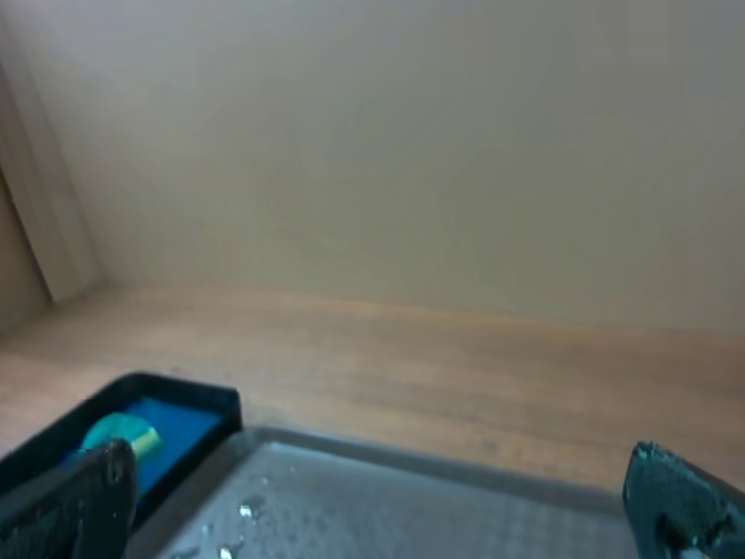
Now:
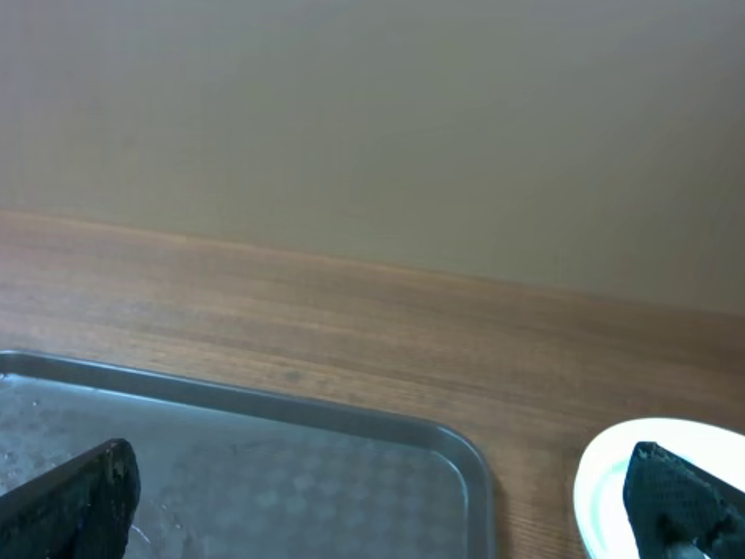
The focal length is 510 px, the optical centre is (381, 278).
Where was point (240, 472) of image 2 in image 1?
[458, 535]
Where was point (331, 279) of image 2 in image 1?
[509, 341]
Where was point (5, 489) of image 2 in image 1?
[287, 541]
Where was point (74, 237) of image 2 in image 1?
[289, 313]
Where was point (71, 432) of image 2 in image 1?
[323, 495]
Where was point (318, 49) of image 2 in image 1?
[481, 139]
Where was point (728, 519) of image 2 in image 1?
on the gripper
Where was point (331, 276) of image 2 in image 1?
[508, 338]
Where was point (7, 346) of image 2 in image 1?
[263, 418]
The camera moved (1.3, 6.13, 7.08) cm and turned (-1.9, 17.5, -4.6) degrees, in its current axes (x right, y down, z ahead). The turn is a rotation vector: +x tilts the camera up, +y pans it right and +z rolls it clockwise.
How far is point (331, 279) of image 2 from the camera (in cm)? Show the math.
Match in image 1: (509, 341)
Lens distortion: small
Corrected for the turn = (509, 341) rotated by (1.9, -17.5, 4.6) degrees = (346, 326)
Shift in y = 326 - 279 = 47 px
Pixels from centre = 326 - 278 = 48 px
Depth = (focal length * move down - pixels from centre * move ahead) / shift = (510 * 6.13 - 48 * 7.08) / 47 = (3126.3 - 339.84) / 47 = 2786.46 / 47 = 59.3 cm
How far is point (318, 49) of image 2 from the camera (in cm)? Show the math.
Match in image 1: (481, 139)
Lens distortion: small
Corrected for the turn = (481, 139) rotated by (1.9, -17.5, 4.6) degrees = (336, 125)
Shift in y = 125 - 49 = 76 px
Pixels from centre = 125 - 278 = -153 px
Depth = (focal length * move down - pixels from centre * move ahead) / shift = (510 * 6.13 - (-153) * 7.08) / 76 = (3126.3 - (-1083.24)) / 76 = 4209.54 / 76 = 55.4 cm
